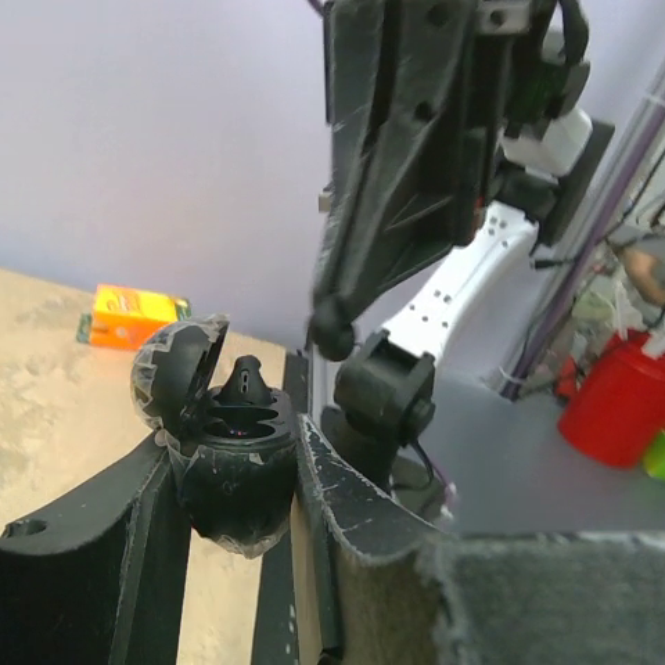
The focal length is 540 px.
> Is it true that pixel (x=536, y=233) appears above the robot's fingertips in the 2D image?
yes
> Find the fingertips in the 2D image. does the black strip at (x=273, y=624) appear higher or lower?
lower
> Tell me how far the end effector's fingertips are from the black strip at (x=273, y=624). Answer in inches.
12.3
